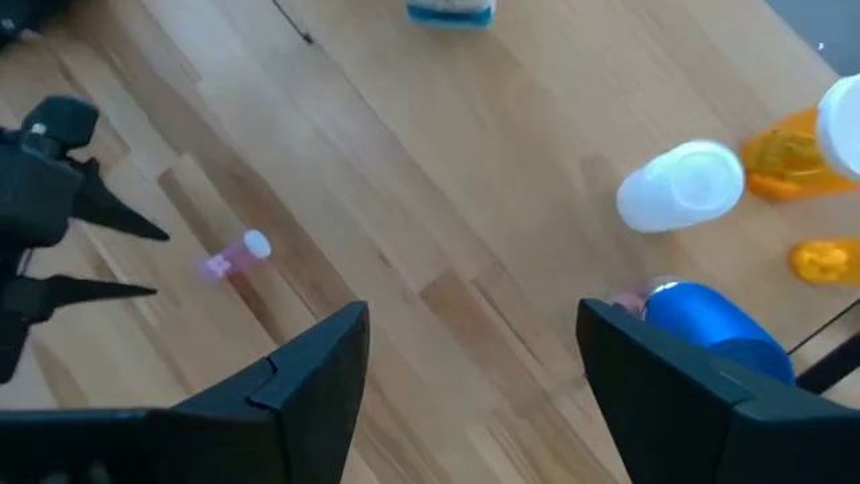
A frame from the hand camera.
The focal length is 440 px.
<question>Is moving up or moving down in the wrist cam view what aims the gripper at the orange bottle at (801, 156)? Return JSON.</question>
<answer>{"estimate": "up"}</answer>
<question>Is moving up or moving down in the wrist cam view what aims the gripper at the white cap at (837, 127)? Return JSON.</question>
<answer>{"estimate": "up"}</answer>
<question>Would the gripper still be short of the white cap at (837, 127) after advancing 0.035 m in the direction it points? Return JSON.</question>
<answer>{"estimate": true}</answer>
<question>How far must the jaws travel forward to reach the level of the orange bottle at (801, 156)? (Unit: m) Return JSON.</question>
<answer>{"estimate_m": 0.092}</answer>
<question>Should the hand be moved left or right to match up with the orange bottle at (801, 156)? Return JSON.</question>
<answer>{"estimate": "right"}</answer>
